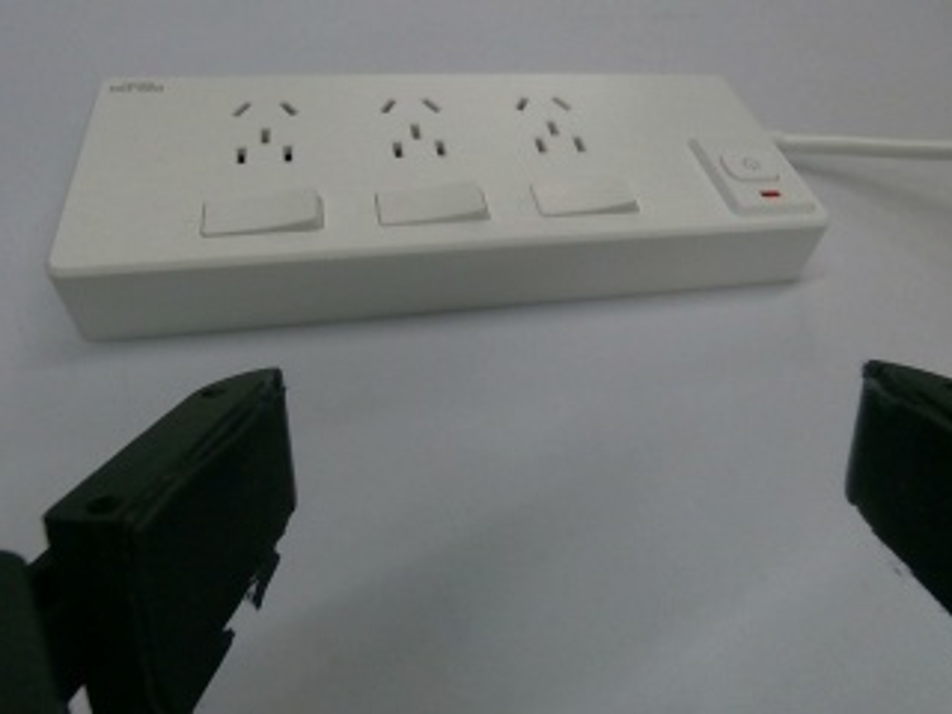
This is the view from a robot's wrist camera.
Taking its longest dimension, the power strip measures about 20.8 centimetres.
